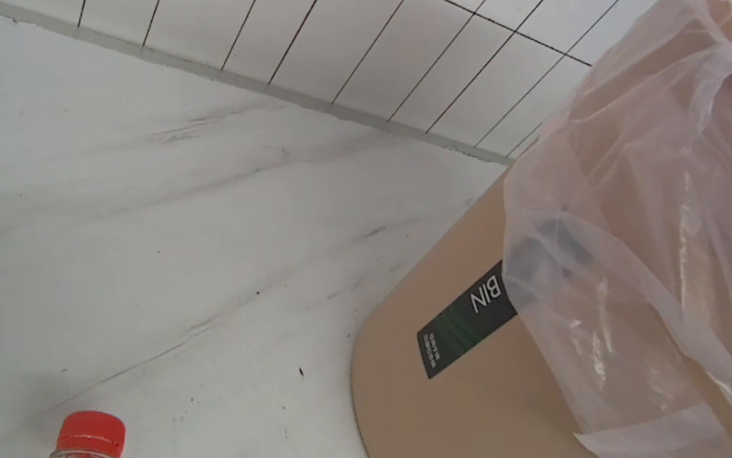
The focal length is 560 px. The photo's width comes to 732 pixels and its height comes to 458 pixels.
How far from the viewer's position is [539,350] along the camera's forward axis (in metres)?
0.27

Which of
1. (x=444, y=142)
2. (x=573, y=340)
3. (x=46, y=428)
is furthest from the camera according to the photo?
(x=444, y=142)

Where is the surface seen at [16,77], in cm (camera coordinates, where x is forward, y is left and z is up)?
(36.0, 25.0, 10.1)

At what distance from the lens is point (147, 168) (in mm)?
390

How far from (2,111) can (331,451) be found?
30.3 cm

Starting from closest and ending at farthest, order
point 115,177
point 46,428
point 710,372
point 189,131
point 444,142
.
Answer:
point 710,372 < point 46,428 < point 115,177 < point 189,131 < point 444,142

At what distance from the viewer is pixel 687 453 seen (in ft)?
0.74

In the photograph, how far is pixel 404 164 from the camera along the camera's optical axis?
1.951 feet

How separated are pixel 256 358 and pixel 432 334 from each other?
116mm

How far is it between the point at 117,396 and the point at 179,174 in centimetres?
16.6

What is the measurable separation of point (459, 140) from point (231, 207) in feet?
1.23

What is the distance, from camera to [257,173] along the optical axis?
0.46 meters

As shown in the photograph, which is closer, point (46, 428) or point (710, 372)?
point (710, 372)

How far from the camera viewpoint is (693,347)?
20.7 centimetres

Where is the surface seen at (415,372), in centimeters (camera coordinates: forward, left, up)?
(34.1, -2.6, -7.8)

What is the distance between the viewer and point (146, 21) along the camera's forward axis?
460 millimetres

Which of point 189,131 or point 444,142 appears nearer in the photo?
point 189,131

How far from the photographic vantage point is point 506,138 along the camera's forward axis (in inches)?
28.88

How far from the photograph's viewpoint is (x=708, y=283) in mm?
206

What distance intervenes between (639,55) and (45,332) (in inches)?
12.41

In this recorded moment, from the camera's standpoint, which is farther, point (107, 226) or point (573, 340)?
point (107, 226)

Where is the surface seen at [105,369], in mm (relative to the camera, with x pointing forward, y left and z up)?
(302, 148, -74)

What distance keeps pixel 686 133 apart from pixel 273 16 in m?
0.38
